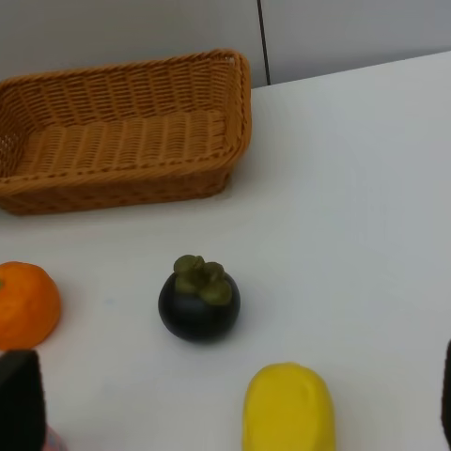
How far is the mangosteen laterally from where the fingertips are? Left: 1.3 cm
Given the gripper's current pointing direction, how far ahead of the fingertips is the orange? 28.7 cm
Determine if the end effector, advanced 20 cm along its pointing direction, would still be short of the mangosteen. (Y/N) Y
Identify whether the orange is left or right of the gripper in the image. Left
